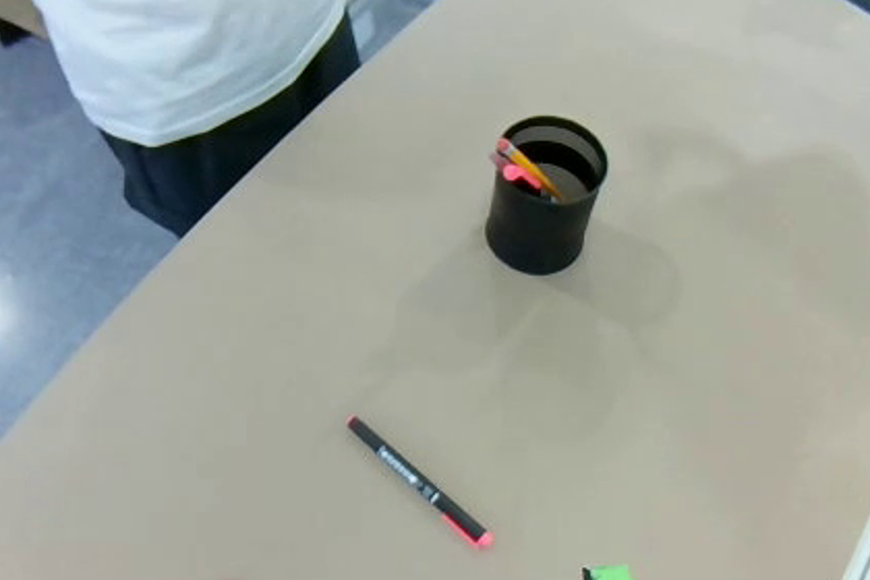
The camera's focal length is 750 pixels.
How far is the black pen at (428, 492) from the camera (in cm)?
54.3
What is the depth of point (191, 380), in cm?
57.9
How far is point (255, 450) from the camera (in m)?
0.555
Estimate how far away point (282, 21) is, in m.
0.748
